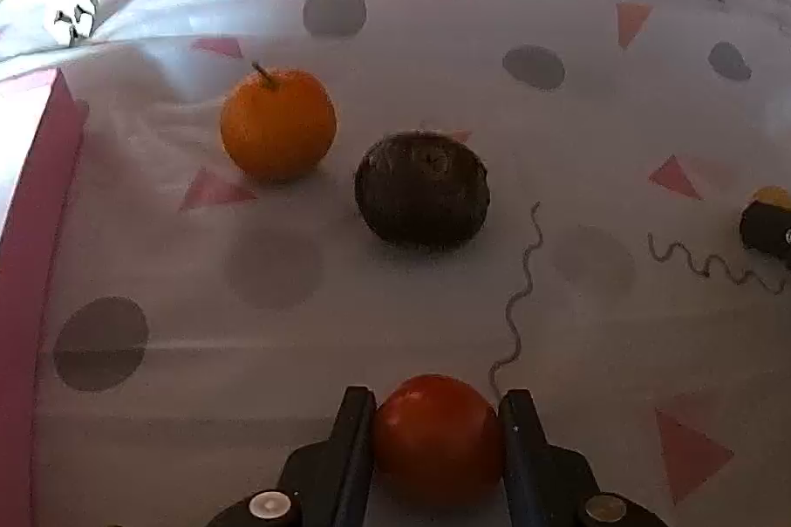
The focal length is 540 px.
### Would an on-camera flash light the dark wrinkled fruit at (x=421, y=188) less strongly than the red tomato at (x=440, y=452)?
Yes.

### Rotating the picture 90 degrees counterclockwise, which would sit farther left, the dark wrinkled fruit at (x=421, y=188) or the red tomato at (x=440, y=452)?
The dark wrinkled fruit.

